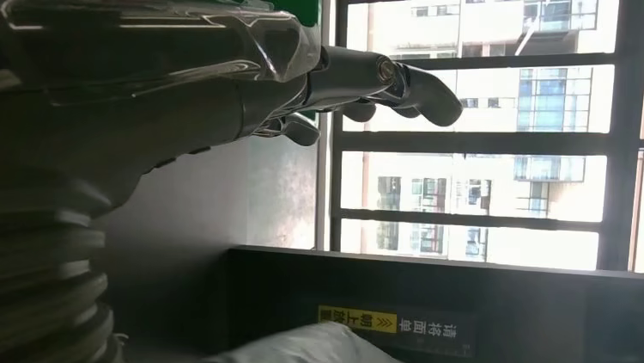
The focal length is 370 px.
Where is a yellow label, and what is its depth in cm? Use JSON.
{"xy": [358, 318], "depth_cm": 40.3}
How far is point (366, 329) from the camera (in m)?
0.402
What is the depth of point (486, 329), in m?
0.382
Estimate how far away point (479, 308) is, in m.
0.383
